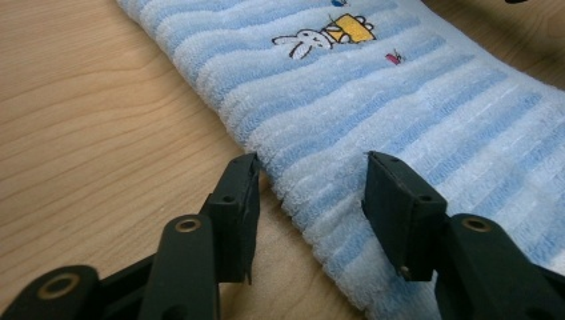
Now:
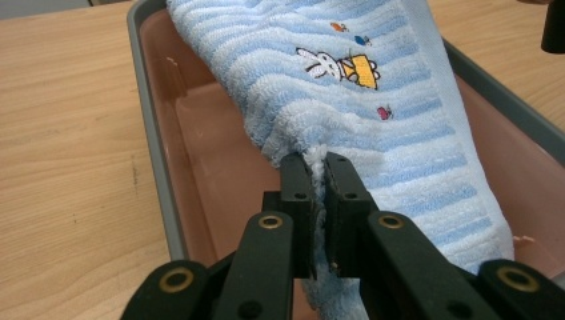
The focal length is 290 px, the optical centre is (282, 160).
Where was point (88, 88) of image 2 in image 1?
out of view
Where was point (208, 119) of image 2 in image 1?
out of view
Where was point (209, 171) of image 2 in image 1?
out of view
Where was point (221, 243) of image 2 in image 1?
out of view
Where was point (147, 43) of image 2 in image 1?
out of view
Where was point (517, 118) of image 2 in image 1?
out of view
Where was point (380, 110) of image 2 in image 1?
moved
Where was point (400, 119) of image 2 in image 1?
moved
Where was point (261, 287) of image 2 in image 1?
on the gripper
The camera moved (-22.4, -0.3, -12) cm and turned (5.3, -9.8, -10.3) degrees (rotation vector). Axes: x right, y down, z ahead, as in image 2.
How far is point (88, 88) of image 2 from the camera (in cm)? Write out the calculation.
In image 1: out of view, so can't triangulate
Depth ≈ 28.0 cm
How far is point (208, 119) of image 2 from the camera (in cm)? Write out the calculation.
In image 1: out of view, so can't triangulate
Depth ≈ 25.8 cm
